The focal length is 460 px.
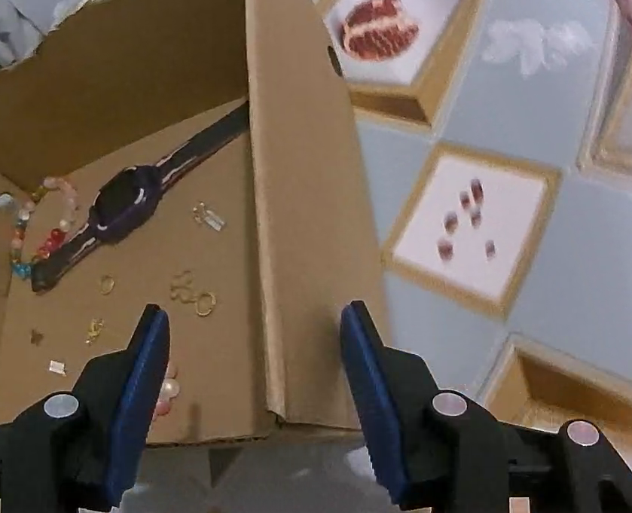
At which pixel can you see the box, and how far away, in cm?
(303, 237), 12.9 cm

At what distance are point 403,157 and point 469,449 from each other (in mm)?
175

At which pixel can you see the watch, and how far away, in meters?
[126,211], 0.269 meters

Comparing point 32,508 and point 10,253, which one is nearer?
point 32,508

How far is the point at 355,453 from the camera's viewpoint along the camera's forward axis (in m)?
0.185

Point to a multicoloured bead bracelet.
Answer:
(32, 237)

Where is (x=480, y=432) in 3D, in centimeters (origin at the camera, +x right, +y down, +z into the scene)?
(3.0, 3.2, 7.5)

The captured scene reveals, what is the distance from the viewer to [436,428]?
0.079 meters

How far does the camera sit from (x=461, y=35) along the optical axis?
228 mm

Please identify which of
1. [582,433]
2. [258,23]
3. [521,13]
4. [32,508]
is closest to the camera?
[32,508]

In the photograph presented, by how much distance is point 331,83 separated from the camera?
0.712 feet

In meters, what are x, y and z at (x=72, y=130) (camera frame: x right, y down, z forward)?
(-0.174, -0.088, 0.291)

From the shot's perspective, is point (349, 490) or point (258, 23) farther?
point (349, 490)

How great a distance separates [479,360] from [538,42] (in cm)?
15.8

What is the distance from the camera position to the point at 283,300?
4.18 inches

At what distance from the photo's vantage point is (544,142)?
7.35 inches

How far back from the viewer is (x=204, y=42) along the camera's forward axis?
9.59 inches

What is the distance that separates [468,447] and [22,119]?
0.338 m

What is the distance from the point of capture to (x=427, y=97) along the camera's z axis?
0.229m

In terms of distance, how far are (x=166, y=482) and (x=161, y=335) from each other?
148 mm
